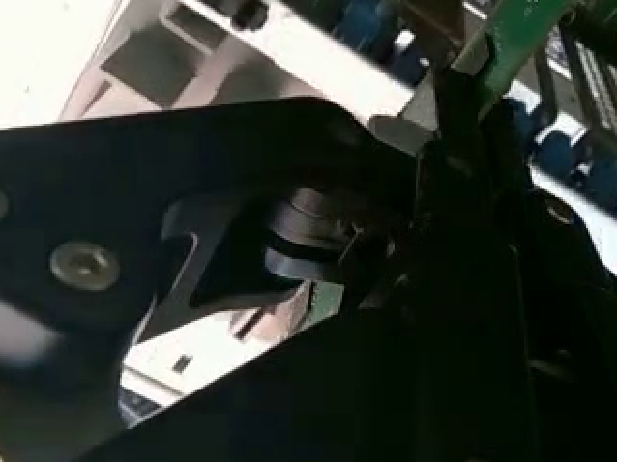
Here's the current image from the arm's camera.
Which one is deeper in the image, the spot at pixel [581, 78] or the spot at pixel [556, 221]?
A) the spot at pixel [581, 78] B) the spot at pixel [556, 221]
A

What depth does the camera see the spot at pixel [236, 29] at?
A) 43.7 centimetres B) 183.0 centimetres C) 89.4 centimetres D) 21.4 centimetres
D

Tell me by how much the spot at pixel [559, 167] is farther from the camera than the spot at pixel [80, 184].
A) 7.4 centimetres B) 16.6 centimetres C) 11.1 centimetres
B

How far back from the lens is the spot at pixel [66, 323]?
A) 30.5 centimetres B) 7.4 centimetres C) 15.0 centimetres
B

